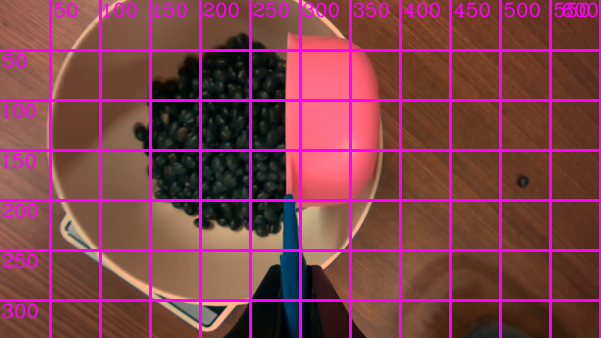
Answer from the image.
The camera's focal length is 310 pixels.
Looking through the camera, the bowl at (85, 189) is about 6 in away.
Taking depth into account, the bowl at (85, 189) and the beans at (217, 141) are 3 in apart.
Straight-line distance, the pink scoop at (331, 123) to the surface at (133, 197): 6 in.
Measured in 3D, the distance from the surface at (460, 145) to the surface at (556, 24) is 5 in.
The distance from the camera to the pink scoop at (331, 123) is 5 in.
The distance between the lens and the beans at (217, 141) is 8 in.
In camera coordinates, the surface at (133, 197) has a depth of 8 in.
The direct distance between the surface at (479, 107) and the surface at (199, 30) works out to 9 in.
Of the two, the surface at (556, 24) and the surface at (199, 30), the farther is the surface at (556, 24).
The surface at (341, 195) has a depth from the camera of 5 in.
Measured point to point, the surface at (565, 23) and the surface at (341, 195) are 11 in apart.
